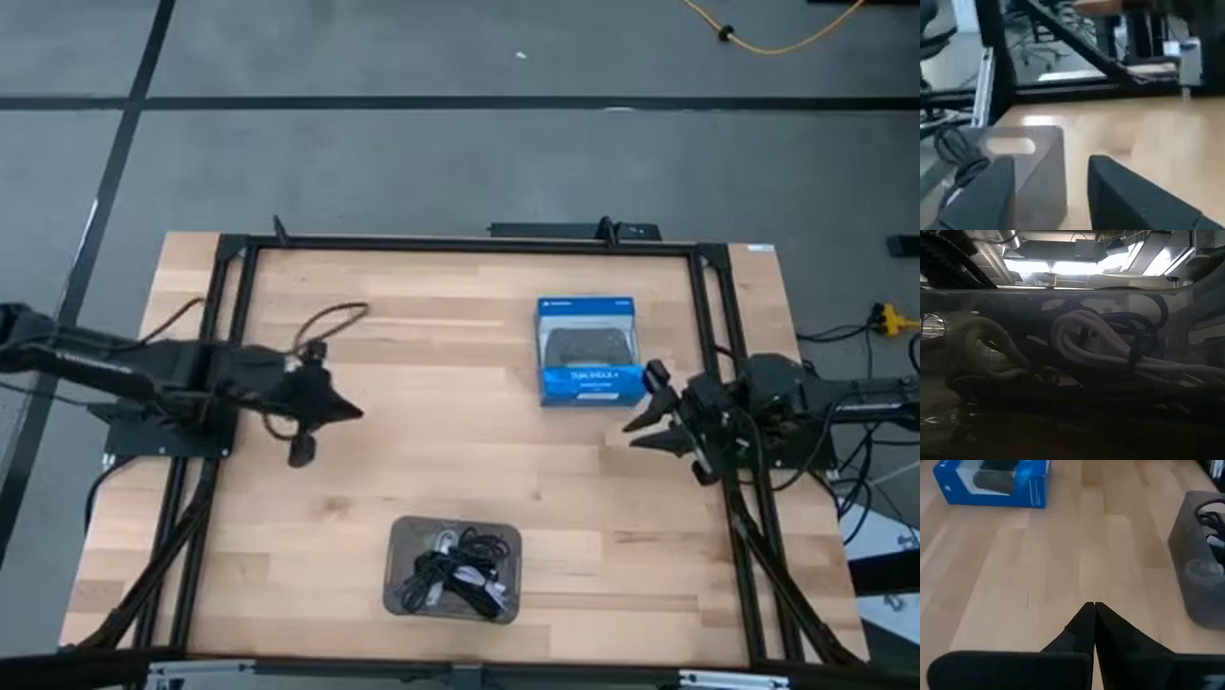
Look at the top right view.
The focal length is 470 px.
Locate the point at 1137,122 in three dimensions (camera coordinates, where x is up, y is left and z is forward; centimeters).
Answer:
(-1.0, -8.5, 65.1)

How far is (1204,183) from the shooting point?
47.7 cm

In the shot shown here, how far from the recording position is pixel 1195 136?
588 mm

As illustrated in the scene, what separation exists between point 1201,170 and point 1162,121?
150 millimetres

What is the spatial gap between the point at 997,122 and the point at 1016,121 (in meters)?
0.031

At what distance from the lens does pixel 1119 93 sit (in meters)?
0.755

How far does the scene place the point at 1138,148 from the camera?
572mm

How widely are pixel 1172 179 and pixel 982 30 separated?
0.425m

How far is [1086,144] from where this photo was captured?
60.6cm

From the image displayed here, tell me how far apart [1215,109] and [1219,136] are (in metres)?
0.086

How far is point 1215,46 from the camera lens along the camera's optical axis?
0.717 m

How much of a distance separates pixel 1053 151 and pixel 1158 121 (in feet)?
0.869

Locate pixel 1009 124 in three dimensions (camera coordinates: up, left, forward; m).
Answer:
(-0.014, 0.099, 0.716)

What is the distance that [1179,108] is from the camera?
0.674m

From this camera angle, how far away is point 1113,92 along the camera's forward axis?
29.80 inches

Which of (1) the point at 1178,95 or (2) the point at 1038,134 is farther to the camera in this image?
(1) the point at 1178,95

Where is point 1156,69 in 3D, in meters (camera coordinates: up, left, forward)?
(0.076, -0.137, 0.790)

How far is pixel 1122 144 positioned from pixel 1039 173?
0.734 feet

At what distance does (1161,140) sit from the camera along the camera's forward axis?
58.6 cm
